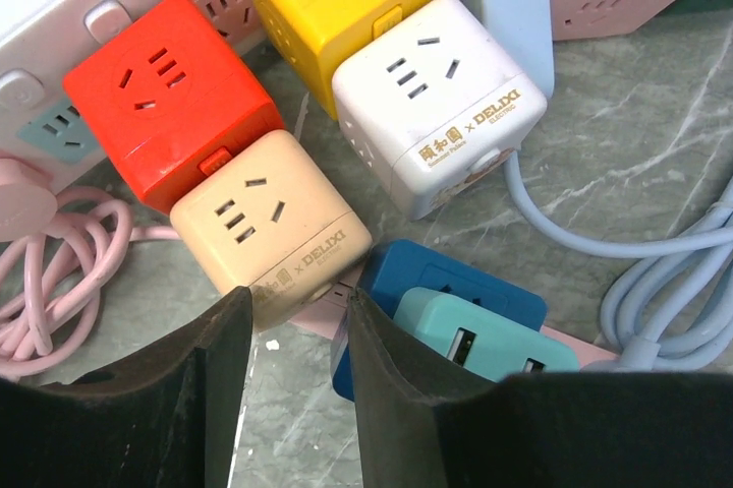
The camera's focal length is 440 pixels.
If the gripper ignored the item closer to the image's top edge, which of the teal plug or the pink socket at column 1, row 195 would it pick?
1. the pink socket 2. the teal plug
2
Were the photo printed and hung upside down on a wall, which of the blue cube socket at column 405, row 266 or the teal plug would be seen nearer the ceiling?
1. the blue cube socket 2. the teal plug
2
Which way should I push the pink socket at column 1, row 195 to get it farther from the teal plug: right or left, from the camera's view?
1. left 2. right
1
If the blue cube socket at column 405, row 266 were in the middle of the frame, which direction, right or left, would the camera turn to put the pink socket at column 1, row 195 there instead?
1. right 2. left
2
